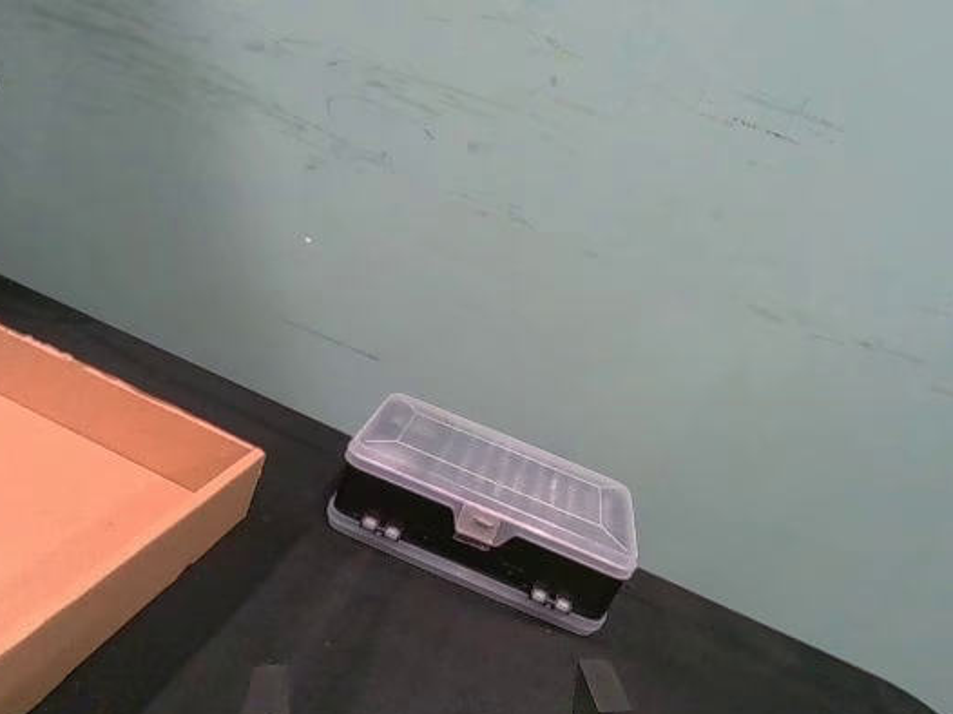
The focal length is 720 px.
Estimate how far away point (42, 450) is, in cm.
35.6
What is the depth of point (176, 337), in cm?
82.2
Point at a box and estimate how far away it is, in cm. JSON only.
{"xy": [446, 493], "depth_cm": 35.3}
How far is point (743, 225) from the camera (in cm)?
58.6
